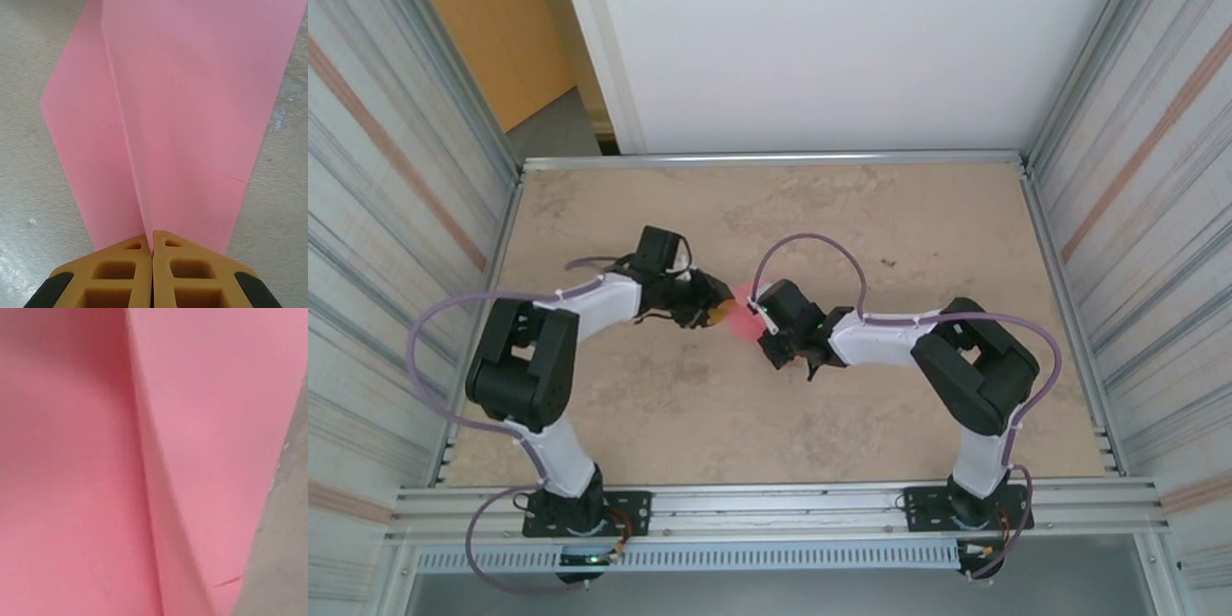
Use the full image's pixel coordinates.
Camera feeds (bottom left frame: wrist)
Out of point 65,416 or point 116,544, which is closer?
point 65,416

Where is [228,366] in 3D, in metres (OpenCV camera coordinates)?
(0.019, -0.023, 0.144)

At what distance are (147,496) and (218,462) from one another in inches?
1.00

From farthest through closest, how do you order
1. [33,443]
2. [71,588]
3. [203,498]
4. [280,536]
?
[280,536] > [203,498] > [71,588] > [33,443]

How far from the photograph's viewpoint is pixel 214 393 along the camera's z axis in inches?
5.70

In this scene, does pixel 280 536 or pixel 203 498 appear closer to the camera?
pixel 203 498

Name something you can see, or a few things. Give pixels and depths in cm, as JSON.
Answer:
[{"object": "folded pink paper", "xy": [68, 527], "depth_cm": 13.1}]

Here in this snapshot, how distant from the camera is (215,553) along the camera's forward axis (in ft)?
0.579

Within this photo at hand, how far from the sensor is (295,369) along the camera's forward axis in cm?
16.4

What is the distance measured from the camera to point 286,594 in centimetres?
22.8

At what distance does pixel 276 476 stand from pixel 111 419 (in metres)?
0.076

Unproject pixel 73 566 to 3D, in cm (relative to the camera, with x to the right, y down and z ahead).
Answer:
(-1.9, 2.5, 13.6)

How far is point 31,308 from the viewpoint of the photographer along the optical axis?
0.104 metres

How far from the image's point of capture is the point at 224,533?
0.577 feet

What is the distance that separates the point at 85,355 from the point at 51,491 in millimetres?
29

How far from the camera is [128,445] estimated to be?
133 millimetres

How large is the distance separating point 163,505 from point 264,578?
88 millimetres

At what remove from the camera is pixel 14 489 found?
117 millimetres
